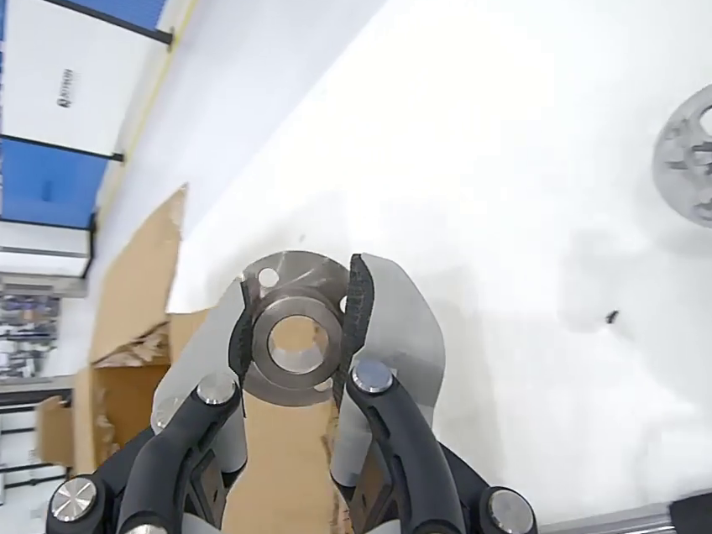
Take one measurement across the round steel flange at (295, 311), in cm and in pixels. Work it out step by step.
True span ≈ 4.8 cm
Edges: (295, 251), (295, 405)
Span in the image = 405 − 251 = 154 px
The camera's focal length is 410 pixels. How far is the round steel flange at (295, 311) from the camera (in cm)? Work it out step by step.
Depth = focal length × true span / span in the image = 410 × 4.8 / 154 = 12.8 cm
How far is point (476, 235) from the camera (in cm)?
28.2
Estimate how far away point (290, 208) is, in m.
0.48
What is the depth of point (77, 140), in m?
3.45
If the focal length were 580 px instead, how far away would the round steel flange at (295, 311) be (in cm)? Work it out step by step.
Depth = focal length × true span / span in the image = 580 × 4.8 / 154 = 18.1 cm
